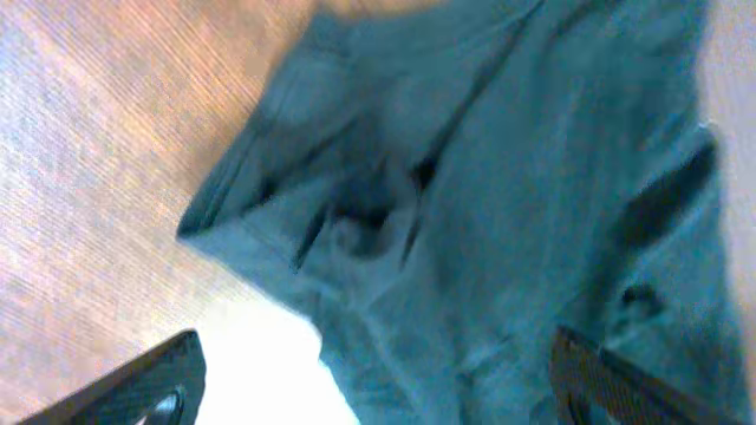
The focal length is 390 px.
Operator: What's the remaining forward stroke to the fabric at (457, 196)? Answer in a sentence.
Robot: Counting only the direction the gripper points, the fabric at (457, 196) is ahead of the jaw tips by 12.5cm.
Operator: Check whether the end effector's approach axis comes within 1.9cm of the fabric at (457, 196).
Robot: no
